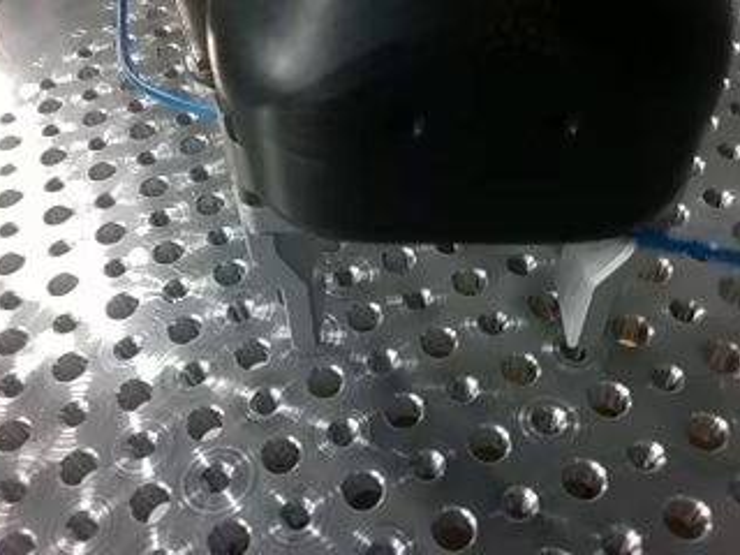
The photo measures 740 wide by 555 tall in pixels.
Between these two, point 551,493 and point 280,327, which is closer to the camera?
point 551,493

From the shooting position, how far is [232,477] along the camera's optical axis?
0.496 feet

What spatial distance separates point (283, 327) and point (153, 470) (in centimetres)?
4.5

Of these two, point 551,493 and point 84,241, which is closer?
point 551,493

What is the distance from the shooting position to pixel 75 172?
0.223 meters

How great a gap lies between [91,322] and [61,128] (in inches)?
3.46

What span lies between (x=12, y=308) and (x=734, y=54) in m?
0.228

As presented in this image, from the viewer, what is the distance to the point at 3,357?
180mm

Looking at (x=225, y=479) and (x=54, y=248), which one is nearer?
(x=225, y=479)

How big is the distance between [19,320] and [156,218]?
4.6 centimetres

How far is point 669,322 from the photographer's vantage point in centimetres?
16.3

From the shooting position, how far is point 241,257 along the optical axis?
0.192m

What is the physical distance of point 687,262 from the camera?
17.3 centimetres

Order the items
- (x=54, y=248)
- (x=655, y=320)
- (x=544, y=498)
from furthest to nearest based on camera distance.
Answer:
1. (x=54, y=248)
2. (x=655, y=320)
3. (x=544, y=498)

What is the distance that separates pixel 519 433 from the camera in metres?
0.150

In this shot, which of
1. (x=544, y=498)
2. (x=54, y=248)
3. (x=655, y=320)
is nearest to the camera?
(x=544, y=498)

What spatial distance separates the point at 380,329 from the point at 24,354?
9.0 cm

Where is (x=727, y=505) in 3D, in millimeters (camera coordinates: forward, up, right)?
(135, -45, 70)

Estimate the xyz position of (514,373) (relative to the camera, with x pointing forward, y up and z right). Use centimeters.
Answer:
(16.2, -2.2, 3.4)

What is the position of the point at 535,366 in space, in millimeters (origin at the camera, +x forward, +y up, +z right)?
(161, -21, 38)

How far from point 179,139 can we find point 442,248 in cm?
9.7

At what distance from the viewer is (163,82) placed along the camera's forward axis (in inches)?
9.80

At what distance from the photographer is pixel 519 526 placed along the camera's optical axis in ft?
0.450
